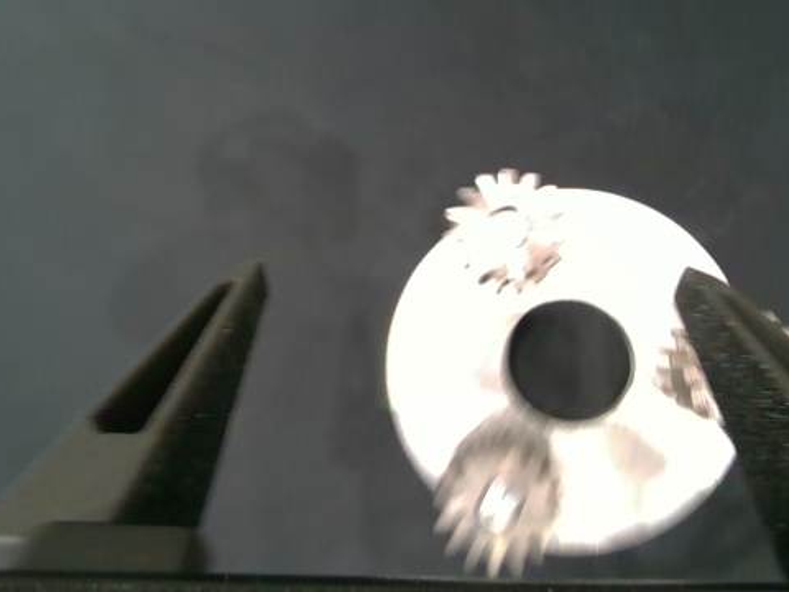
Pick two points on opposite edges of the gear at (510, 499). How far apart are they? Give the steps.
Actual span ~ 4.7 cm
Edge pixels: (436, 499), (558, 499)
Span in pixels = 558 - 436 = 122 px
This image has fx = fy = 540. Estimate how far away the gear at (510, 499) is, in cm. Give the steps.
Distance = focal length * actual span / span in pixels = 540 * 4.7 / 122 = 20.8 cm
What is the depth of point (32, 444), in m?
0.228
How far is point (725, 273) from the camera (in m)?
0.215
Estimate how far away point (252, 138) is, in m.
0.232
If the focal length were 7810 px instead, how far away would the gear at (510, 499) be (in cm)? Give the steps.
Distance = focal length * actual span / span in pixels = 7810 * 4.7 / 122 = 300.9 cm
